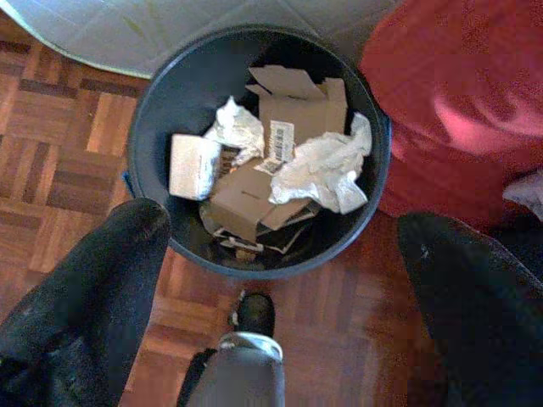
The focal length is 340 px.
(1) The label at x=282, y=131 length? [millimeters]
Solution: 57 mm.
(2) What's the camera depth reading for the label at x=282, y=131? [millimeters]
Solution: 499 mm.
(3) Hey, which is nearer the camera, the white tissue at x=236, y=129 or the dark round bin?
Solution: The dark round bin.
